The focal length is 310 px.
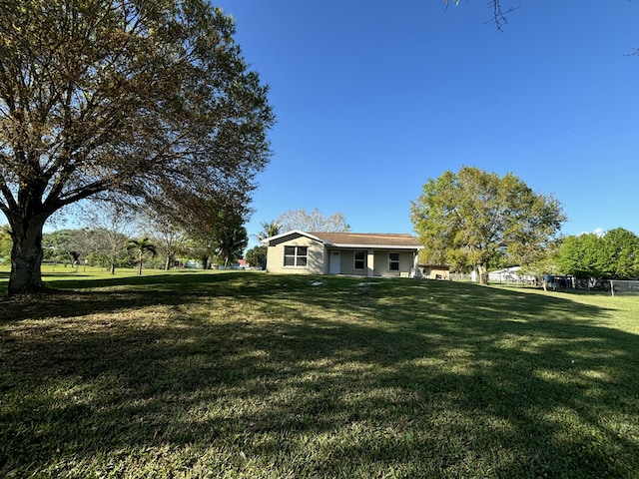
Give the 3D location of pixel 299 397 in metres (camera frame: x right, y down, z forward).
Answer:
(-0.20, 1.55, 3.07)

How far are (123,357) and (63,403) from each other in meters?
1.18

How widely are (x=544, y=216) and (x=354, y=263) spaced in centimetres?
1793

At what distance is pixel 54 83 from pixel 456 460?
9.04 meters

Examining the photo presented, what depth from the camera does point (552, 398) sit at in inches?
127

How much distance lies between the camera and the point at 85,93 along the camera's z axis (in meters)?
7.34

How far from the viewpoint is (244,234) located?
44.3 m

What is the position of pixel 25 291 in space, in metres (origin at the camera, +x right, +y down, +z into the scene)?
(-7.75, 1.38, 8.28)

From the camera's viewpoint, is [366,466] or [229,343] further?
[229,343]

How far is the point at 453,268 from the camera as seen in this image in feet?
99.5

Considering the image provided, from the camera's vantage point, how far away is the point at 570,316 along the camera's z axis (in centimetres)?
869

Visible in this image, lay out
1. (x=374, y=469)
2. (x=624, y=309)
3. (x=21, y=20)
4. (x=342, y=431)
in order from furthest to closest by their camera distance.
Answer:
1. (x=624, y=309)
2. (x=21, y=20)
3. (x=342, y=431)
4. (x=374, y=469)

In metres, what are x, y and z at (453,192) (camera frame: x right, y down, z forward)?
(12.50, -4.41, 29.25)

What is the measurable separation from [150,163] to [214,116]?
6.62 feet

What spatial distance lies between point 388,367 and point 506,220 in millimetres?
27687

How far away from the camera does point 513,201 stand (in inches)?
1057

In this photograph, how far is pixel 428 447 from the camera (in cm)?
234

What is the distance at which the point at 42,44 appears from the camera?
5441 millimetres

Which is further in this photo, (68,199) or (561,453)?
(68,199)

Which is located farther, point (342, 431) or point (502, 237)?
point (502, 237)

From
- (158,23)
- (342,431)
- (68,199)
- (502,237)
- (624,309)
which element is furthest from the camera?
(502,237)

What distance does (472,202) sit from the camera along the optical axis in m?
27.6

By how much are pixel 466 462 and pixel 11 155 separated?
9805mm
